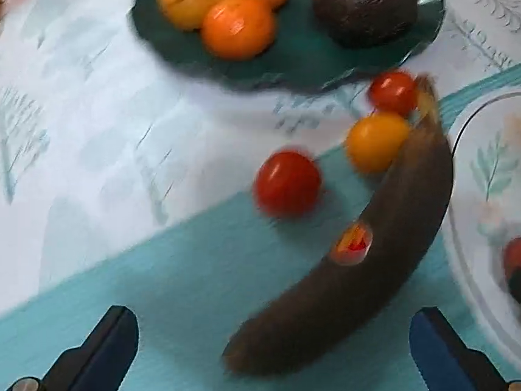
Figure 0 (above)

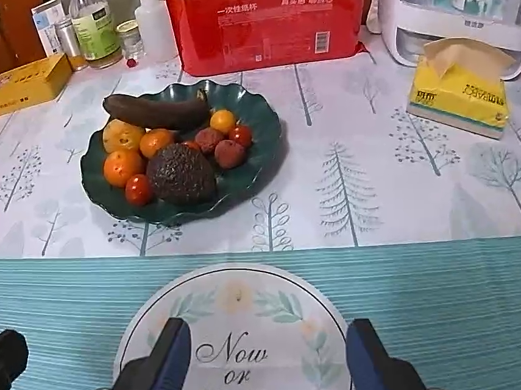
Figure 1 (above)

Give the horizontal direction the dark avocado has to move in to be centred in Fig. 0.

left

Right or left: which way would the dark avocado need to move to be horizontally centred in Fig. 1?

right

